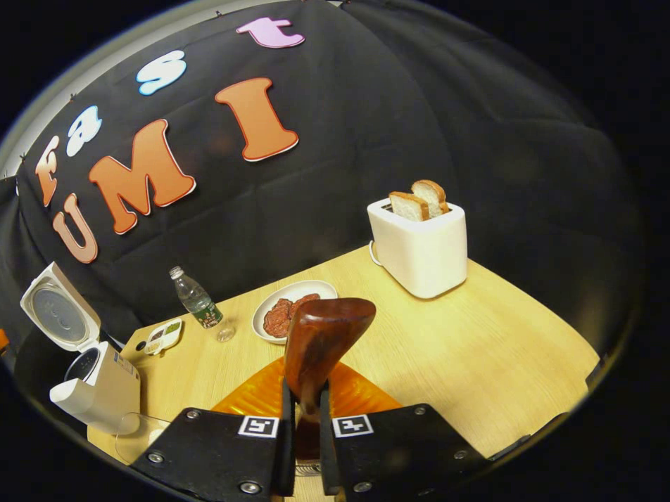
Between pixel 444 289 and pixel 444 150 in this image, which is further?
pixel 444 150

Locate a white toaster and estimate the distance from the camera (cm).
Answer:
(420, 245), 31.0 cm

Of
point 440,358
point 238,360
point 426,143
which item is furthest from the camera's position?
point 426,143

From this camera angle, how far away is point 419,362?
0.257 m

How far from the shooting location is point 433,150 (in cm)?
60.0

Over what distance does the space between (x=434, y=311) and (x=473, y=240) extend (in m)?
0.463

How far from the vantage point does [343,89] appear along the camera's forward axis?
483 mm

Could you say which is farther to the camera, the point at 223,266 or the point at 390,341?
the point at 223,266

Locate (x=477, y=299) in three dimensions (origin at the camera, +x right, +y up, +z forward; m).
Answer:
(0.243, -0.088, 0.317)

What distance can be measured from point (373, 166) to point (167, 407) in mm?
830

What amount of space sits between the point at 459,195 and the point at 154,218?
0.943 metres

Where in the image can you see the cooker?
(98,384)

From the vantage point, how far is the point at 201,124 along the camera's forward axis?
43.2cm

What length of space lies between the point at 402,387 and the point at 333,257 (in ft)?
1.598

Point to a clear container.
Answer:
(136,434)

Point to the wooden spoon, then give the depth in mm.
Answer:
[323,335], 76 mm

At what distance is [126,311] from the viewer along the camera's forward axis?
0.601m

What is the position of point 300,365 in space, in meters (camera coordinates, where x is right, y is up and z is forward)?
(-0.013, -0.055, 0.083)

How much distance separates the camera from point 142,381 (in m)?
0.314

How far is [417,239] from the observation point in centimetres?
30.7

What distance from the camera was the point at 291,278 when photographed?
0.618 m
